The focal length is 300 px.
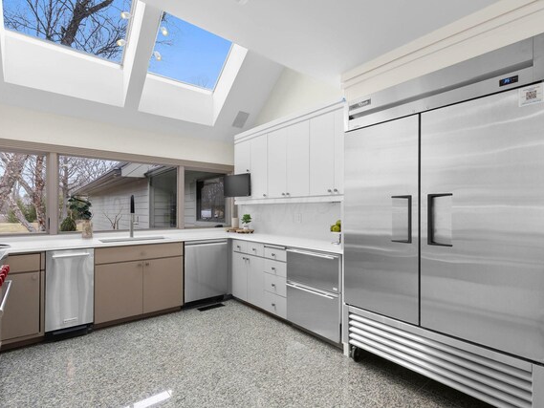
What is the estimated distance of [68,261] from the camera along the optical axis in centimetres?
299

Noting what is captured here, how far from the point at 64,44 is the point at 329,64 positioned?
9.68 feet

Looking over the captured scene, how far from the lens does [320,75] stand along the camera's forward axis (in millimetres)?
2975

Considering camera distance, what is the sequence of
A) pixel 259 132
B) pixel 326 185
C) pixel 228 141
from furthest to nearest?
pixel 228 141 > pixel 259 132 > pixel 326 185

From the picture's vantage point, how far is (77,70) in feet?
11.3

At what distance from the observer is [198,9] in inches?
86.7

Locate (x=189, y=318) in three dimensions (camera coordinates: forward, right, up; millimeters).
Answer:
(3501, -957, -1335)

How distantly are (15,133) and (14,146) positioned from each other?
15 cm

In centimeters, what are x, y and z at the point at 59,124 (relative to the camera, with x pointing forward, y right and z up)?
(354, -251, 94)

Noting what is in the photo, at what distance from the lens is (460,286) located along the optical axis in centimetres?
194

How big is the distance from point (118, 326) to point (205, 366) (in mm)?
1399

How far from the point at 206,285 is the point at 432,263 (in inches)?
111

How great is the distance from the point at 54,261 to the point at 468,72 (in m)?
3.77

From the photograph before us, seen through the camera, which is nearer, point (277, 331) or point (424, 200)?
point (424, 200)

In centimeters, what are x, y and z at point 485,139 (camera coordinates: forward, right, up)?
(184, 129, 39)

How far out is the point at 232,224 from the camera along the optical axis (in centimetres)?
495

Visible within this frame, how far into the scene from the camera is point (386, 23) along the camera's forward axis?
2.16m

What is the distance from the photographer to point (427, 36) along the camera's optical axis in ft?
7.22

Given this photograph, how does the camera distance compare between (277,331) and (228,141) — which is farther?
(228,141)

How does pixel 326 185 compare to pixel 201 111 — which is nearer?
pixel 326 185

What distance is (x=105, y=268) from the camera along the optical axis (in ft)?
10.5

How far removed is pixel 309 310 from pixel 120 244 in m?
2.15

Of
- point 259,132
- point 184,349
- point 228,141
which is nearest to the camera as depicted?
point 184,349
